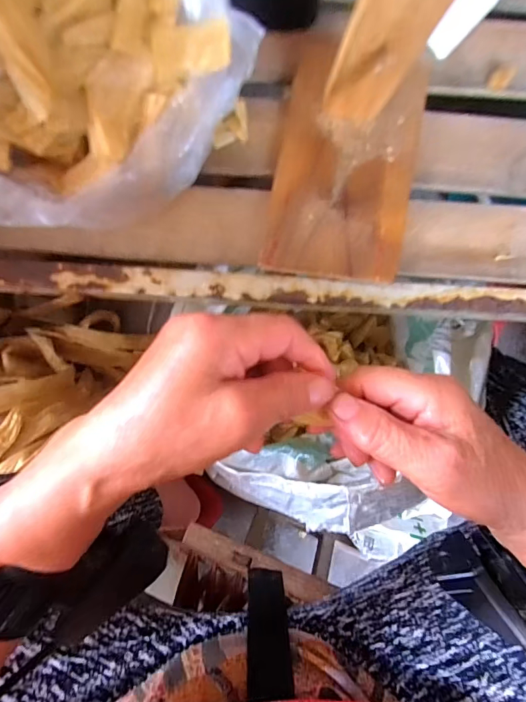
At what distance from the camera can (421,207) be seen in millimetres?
309

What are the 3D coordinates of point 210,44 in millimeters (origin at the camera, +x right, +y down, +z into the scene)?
(-34, -197, 258)

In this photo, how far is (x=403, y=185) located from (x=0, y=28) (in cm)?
26.8

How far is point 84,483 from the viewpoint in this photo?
164mm

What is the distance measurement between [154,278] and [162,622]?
0.928 ft

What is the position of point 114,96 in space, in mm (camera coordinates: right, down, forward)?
(-95, -162, 257)

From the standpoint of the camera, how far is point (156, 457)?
6.45 inches

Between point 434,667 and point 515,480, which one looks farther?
point 434,667

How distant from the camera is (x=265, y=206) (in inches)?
12.00

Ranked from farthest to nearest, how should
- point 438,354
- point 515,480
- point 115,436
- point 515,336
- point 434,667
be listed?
1. point 515,336
2. point 438,354
3. point 434,667
4. point 515,480
5. point 115,436

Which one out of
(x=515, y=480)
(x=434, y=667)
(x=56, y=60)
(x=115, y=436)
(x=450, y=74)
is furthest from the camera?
(x=450, y=74)

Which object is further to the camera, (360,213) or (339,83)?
(360,213)

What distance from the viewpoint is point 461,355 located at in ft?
1.391

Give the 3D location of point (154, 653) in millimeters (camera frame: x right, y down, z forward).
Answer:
(-85, 236, 313)

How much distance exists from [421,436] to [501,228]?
0.705 ft

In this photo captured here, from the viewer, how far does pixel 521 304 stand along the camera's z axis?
1.030 ft

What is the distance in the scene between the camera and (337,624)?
0.333m

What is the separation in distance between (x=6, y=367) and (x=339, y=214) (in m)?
0.562

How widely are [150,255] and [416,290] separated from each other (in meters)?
0.208

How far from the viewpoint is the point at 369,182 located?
0.990ft

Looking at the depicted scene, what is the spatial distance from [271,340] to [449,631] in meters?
0.280

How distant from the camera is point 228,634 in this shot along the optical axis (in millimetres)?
318

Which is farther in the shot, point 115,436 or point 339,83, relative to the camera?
point 339,83
